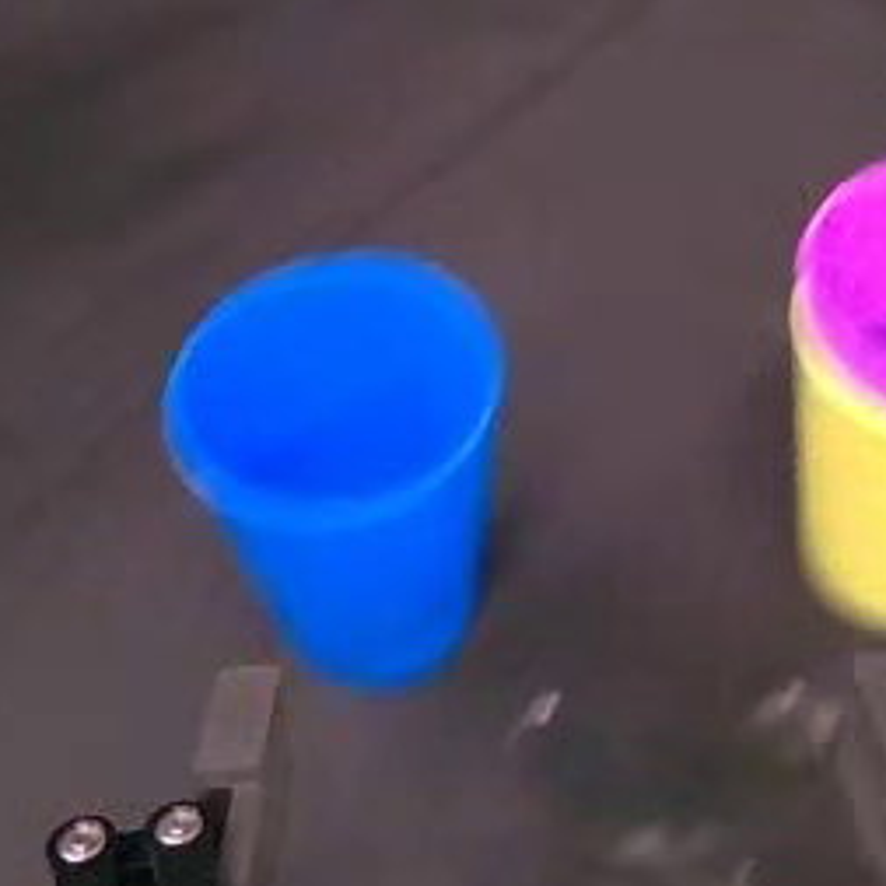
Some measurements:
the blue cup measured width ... 0.06 m
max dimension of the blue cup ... 0.09 m
